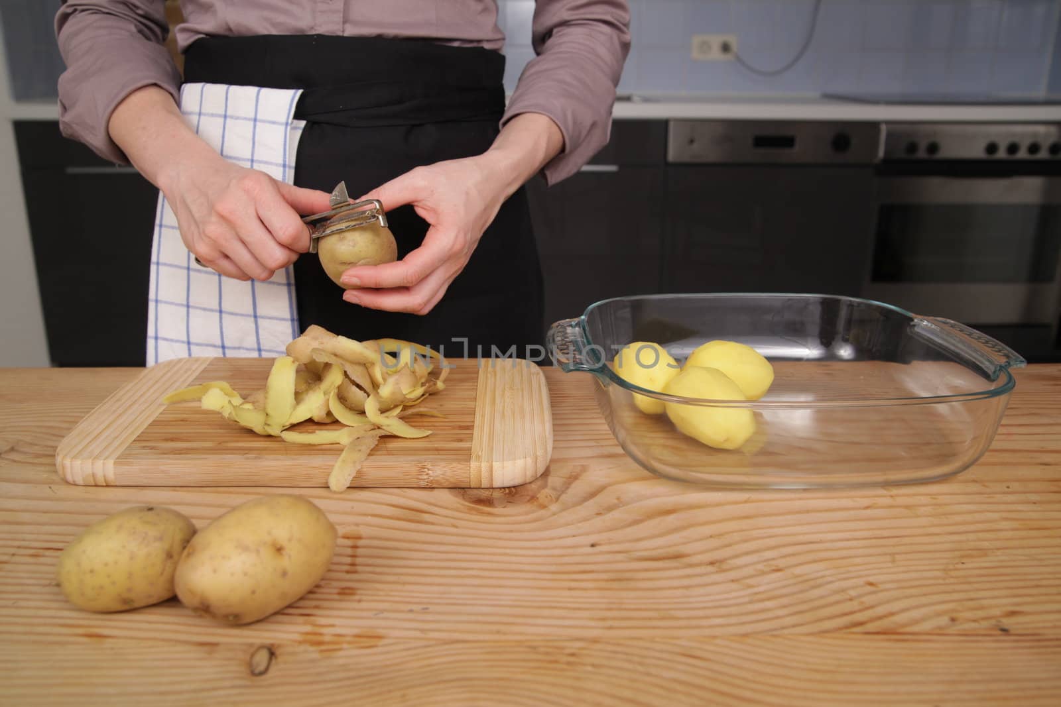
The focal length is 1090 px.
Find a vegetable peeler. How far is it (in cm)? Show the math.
Location: (339, 217)
Opposite edges: (197, 264), (382, 203)
Size in the image = sqrt((382 - 197)^2 + (264 - 203)^2) = 195 px
Actual size ≈ 14.4 cm
Distance from the camera = focal length * actual size / size in the image = 1090 * 14.4 / 195 = 80.5 cm
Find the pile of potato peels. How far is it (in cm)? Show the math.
Location: (334, 395)
Opposite edges: (167, 404), (443, 385)
Size in the image = sqrt((443 - 167)^2 + (404 - 385)^2) = 277 px
Actual size ≈ 20.1 cm
Distance from the camera = focal length * actual size / size in the image = 1090 * 20.1 / 277 = 79.1 cm
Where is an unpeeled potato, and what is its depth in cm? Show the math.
Location: (254, 558)
Opposite edges: (178, 597), (331, 523)
Size in the image = sqrt((331 - 178)^2 + (597 - 523)^2) = 170 px
Actual size ≈ 9.3 cm
Distance from the camera = focal length * actual size / size in the image = 1090 * 9.3 / 170 = 59.6 cm
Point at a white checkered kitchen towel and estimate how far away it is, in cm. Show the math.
Location: (201, 289)
Opposite edges: (205, 355), (249, 86)
Size in the image = sqrt((249 - 205)^2 + (355 - 86)^2) = 273 px
Actual size ≈ 25.9 cm
Distance from the camera = focal length * actual size / size in the image = 1090 * 25.9 / 273 = 103.4 cm
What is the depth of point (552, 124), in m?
0.983
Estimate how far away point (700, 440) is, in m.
0.707
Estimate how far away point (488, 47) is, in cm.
108.7
